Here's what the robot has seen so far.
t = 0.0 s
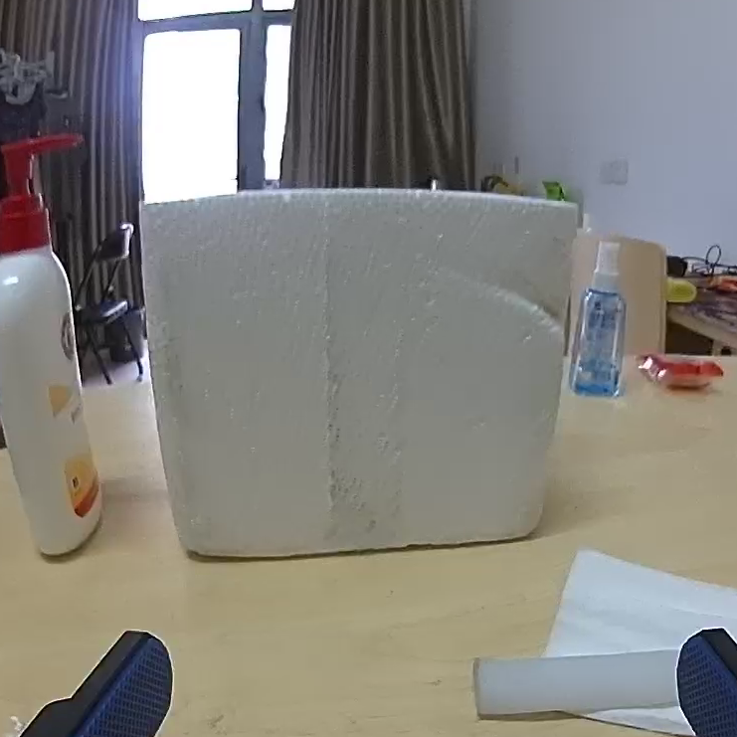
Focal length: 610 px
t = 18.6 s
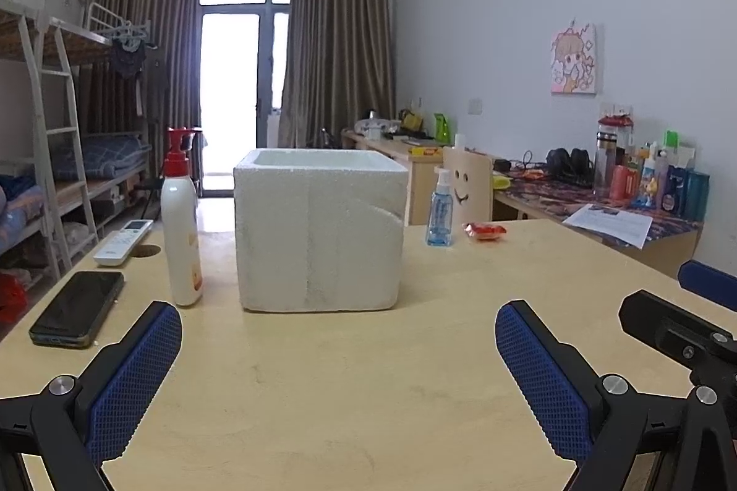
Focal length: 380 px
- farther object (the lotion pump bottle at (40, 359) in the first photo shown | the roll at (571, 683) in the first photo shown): The lotion pump bottle
